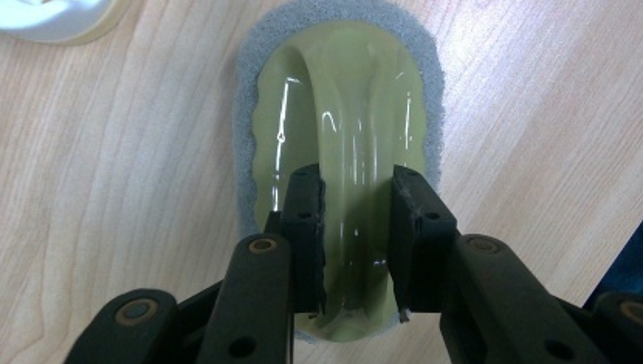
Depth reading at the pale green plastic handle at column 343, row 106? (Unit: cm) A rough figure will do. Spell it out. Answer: ten centimetres
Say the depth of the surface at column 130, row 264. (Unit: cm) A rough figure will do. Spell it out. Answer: sixteen centimetres
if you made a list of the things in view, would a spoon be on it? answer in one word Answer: no
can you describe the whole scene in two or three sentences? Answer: a scrubber with a glossy green handle and a grey pad is sitting on a light wood-grain surface, with black gripper fingers on either side of the handle. part of a whitish object shows in the top left corner, and there's something dark blue at the right edge.
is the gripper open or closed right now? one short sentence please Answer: it's closed around something.
